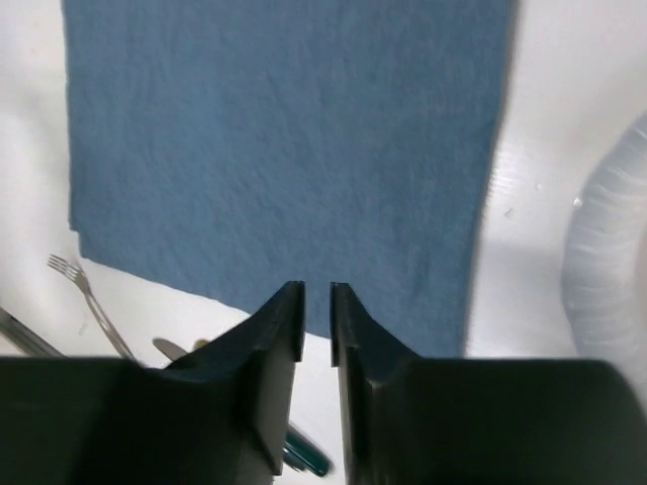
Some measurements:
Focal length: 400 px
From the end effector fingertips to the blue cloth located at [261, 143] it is 8.2 in.
